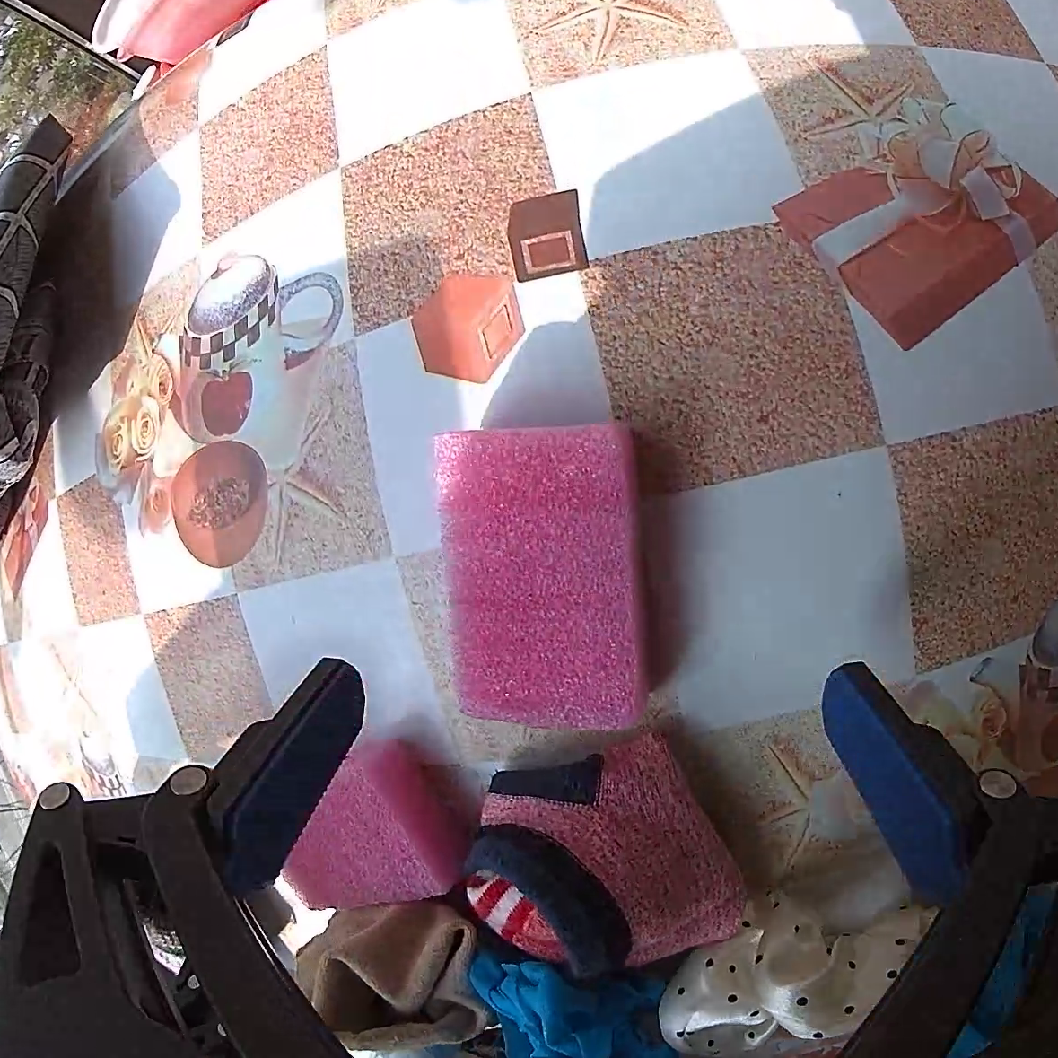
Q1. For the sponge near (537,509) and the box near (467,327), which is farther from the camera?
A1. The box.

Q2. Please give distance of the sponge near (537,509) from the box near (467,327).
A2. 2.3 in.

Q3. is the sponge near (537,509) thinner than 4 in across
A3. Yes.

